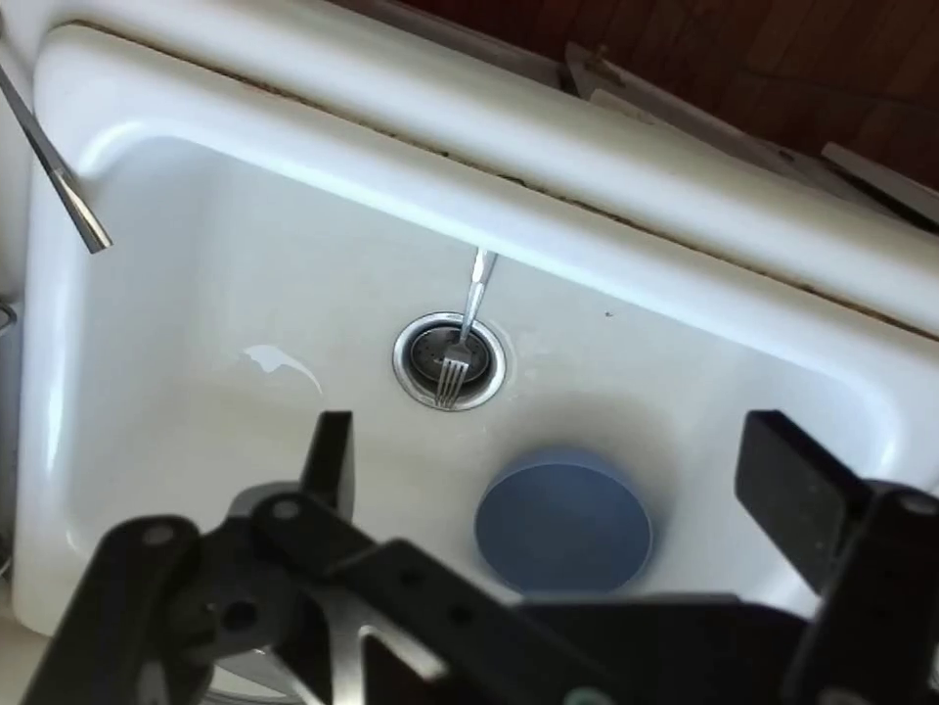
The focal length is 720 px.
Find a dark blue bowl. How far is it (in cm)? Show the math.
Position in the image: (565, 534)
Endpoints: (474, 519), (650, 519)
Span in the image = 650 - 474 = 176 px
Physical span ≈ 17.2 cm
Depth = focal length * physical span / span in the image = 720 * 17.2 / 176 = 70.4 cm
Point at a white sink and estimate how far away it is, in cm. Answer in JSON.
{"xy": [466, 202], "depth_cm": 43.0}
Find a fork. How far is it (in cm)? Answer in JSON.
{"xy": [39, 136], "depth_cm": 44.8}
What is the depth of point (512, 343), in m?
0.71
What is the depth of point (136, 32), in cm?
42.5
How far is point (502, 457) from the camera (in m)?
0.78
